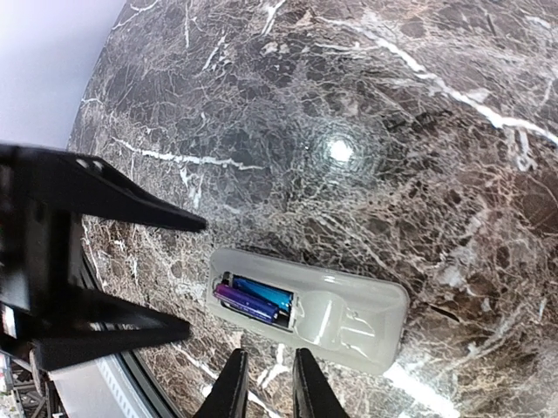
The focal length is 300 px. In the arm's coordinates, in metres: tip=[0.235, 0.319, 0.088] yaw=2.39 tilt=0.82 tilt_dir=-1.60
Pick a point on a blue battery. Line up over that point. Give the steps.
Blue battery: at (282, 298)
Spot straight below the gripper: (271, 361)
Offset right in the picture: about -0.035 m (measured parallel to the ground, though from here the point appears right of the landing spot)
Offset up in the picture: about 0.011 m
Picture right, in the arm's axes = (cos(yaw), sin(yaw)) = (cos(2.39), sin(2.39)) = (-0.731, 0.683)
Picture up, in the arm's axes = (-sin(yaw), cos(yaw)) = (-0.683, -0.731)
Move = offset right * picture right + offset up * picture up = -0.035 * (-0.731, 0.683) + 0.011 * (-0.683, -0.731) = (0.018, -0.032) m
New position = tip + move = (0.235, 0.319) + (0.018, -0.032) = (0.253, 0.287) m
Length of the move = sqrt(0.018^2 + (-0.032)^2) = 0.037 m
Lined up before the move (within 0.02 m)? 0.037 >= 0.02, so no
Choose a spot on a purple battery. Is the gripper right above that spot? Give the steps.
Purple battery: at (256, 308)
Spot straight below the gripper: (271, 361)
Offset right in the picture: about -0.048 m
Offset up in the picture: about 0.004 m
Picture right, in the arm's axes = (cos(yaw), sin(yaw)) = (cos(2.39), sin(2.39)) = (-0.731, 0.683)
Picture up, in the arm's axes = (-sin(yaw), cos(yaw)) = (-0.683, -0.731)
Move = offset right * picture right + offset up * picture up = -0.048 * (-0.731, 0.683) + 0.004 * (-0.683, -0.731) = (0.032, -0.036) m
New position = tip + move = (0.235, 0.319) + (0.032, -0.036) = (0.267, 0.283) m
Length of the move = sqrt(0.032^2 + (-0.036)^2) = 0.048 m
Lined up (within 0.02 m)? 0.048 >= 0.02, so no
